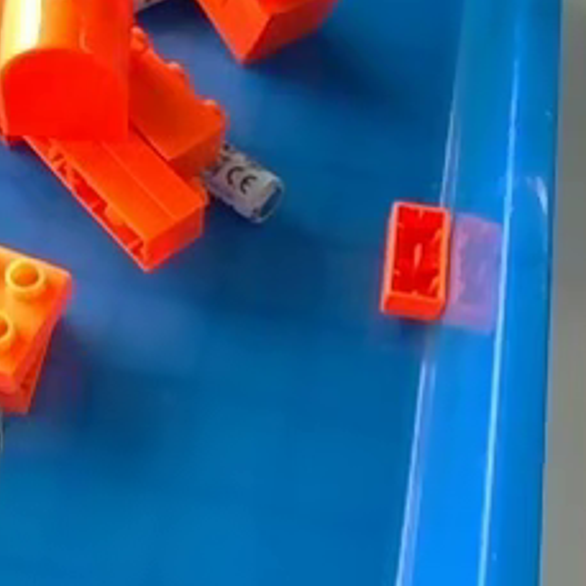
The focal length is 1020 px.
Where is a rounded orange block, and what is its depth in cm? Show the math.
Pixel: (65, 21)
Edges: (0, 39), (128, 45)
Apparent span = √((128 − 0)² + (45 − 39)²) = 128 px
Physical span ≈ 2.7 cm
Depth = focal length × physical span ÷ apparent span = 1020 × 2.7 ÷ 128 = 21.5 cm
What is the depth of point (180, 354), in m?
0.240
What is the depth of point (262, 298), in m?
0.248
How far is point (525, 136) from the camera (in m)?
0.209
